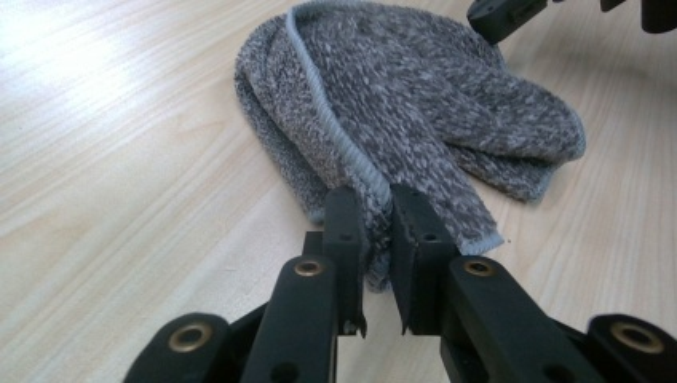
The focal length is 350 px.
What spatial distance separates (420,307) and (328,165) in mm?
59

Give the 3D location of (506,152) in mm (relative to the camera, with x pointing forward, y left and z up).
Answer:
(175, -85, 20)

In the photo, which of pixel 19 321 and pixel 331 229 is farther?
pixel 19 321

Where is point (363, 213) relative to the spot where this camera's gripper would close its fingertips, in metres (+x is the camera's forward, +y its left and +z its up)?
(-0.009, 0.002, 0.001)

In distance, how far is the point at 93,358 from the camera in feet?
0.397

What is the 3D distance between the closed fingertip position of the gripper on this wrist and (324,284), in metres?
0.050

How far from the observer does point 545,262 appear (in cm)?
16.3

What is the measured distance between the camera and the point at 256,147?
182 mm

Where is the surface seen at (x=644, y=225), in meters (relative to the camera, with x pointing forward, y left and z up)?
(0.182, -0.162, -0.018)

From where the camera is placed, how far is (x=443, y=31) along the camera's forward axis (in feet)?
0.689

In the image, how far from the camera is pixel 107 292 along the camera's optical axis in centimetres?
13.4

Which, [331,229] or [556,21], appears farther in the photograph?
[556,21]

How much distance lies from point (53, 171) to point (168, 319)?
9.4 centimetres

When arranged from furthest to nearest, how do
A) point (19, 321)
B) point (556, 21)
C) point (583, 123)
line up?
point (556, 21), point (583, 123), point (19, 321)

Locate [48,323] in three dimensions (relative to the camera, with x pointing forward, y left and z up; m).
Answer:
(0.125, 0.106, -0.048)

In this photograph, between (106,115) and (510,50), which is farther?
(510,50)

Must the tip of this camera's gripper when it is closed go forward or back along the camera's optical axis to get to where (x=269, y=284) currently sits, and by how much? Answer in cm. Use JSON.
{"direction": "forward", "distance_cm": 2.9}

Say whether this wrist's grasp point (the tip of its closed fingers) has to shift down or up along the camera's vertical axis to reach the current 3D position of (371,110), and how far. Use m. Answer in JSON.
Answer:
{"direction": "up", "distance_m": 0.040}

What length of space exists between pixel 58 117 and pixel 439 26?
21.9 cm

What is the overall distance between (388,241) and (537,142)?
0.113m

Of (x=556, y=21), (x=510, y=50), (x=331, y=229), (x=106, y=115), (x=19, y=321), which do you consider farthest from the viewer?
(x=556, y=21)

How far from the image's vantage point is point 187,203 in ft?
0.521

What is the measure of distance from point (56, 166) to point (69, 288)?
6.4 centimetres

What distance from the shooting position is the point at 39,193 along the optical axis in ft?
0.503

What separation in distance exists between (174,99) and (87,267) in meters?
0.100

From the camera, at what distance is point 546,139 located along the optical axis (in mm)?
168

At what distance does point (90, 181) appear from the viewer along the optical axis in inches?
6.27
